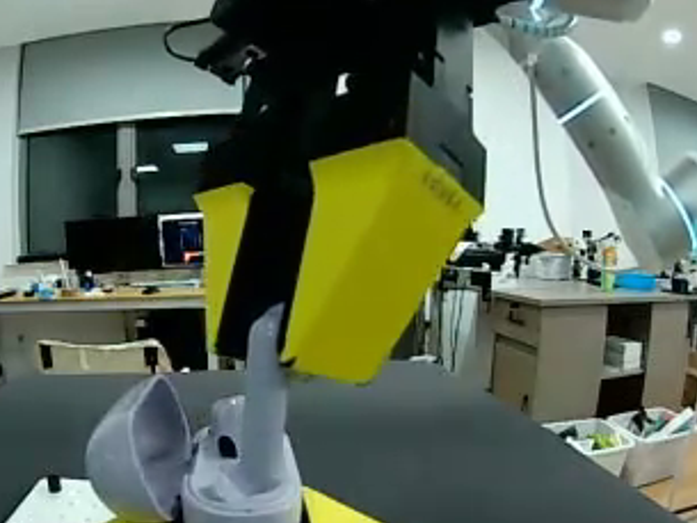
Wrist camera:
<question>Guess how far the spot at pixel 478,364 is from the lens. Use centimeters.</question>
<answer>222.9</answer>
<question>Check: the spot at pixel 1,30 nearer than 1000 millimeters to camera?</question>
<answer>No.</answer>
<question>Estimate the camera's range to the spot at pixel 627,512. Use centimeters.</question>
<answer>28.6</answer>
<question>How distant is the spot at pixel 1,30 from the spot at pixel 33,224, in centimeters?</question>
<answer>137.6</answer>
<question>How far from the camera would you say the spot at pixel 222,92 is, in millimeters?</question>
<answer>2887</answer>
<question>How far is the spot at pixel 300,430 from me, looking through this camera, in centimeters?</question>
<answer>46.9</answer>
